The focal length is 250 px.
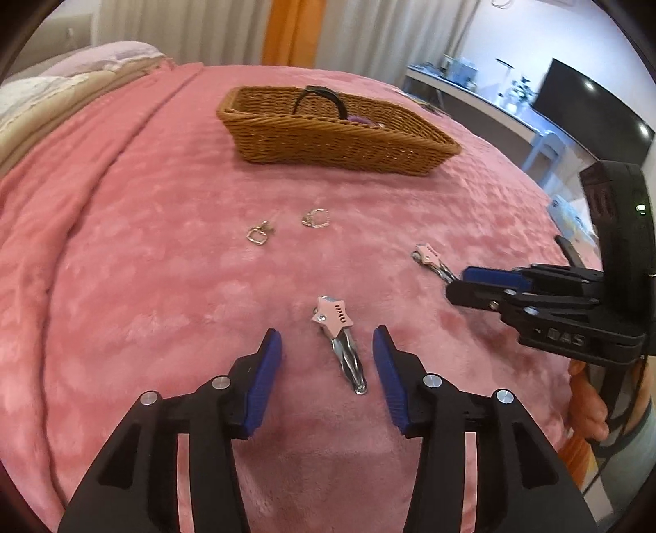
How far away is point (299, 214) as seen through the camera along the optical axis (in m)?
0.199

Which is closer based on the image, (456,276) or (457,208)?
(456,276)

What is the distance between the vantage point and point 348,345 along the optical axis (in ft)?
0.420

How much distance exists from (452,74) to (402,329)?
8.269ft

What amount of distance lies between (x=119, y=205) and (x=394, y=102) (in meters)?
0.862

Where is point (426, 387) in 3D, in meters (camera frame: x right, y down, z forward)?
(0.033, 0.038, 0.073)

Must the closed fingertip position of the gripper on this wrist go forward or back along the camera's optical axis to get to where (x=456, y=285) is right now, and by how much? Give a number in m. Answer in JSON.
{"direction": "forward", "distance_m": 0.024}

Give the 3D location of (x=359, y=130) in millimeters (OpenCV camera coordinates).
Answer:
(30, -132, 210)

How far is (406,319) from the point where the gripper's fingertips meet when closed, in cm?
5.5

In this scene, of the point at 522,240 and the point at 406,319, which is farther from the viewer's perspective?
the point at 522,240

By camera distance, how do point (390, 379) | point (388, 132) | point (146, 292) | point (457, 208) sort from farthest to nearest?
point (457, 208) → point (388, 132) → point (146, 292) → point (390, 379)

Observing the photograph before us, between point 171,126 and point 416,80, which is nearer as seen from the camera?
point 171,126

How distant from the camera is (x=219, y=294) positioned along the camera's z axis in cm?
13.6

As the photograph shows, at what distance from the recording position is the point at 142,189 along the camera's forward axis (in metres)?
0.182

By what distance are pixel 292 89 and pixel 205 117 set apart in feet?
0.490

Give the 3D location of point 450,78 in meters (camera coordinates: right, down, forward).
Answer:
(1.113, -1.744, 1.566)

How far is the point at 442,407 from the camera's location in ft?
0.205

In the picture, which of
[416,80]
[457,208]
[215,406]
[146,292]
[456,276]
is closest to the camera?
[215,406]

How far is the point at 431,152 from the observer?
0.816 ft

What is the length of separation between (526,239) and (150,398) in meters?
0.416

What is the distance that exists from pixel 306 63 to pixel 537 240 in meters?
2.038

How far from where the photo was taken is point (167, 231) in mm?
157

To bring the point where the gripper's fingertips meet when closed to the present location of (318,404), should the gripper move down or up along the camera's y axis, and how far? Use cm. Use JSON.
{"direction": "down", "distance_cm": 2.9}

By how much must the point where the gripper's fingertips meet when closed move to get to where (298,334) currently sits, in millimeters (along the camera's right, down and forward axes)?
(-15, -1, 2)

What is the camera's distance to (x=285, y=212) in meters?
0.196

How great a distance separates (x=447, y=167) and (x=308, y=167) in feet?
0.827

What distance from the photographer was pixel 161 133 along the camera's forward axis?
0.268 metres
